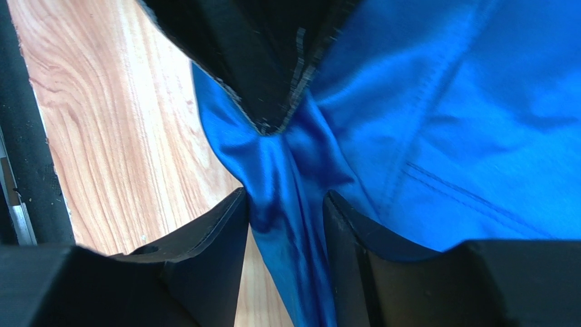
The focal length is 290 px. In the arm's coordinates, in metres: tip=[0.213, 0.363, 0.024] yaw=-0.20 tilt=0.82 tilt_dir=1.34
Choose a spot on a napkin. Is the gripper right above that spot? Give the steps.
Napkin: pixel (444, 122)
Going straight down, the gripper lands at: (285, 195)
Error right in the picture ≈ 0.082 m
Error up in the picture ≈ 0.037 m
Picture right, in the arm's axes = (cos(yaw), sin(yaw)) = (cos(-0.20), sin(-0.20)) = (0.980, -0.199)
Picture up, in the arm's axes = (-sin(yaw), cos(yaw)) = (0.199, 0.980)
Move = error right * picture right + error up * picture up = 0.082 * (0.980, -0.199) + 0.037 * (0.199, 0.980) = (0.088, 0.020) m
Goal = tip + move = (0.213, 0.363) + (0.088, 0.020) = (0.301, 0.383) m
Distance to move = sqrt(0.088^2 + 0.020^2) = 0.090 m
Lined up (within 0.02 m)? 0.090 >= 0.02, so no
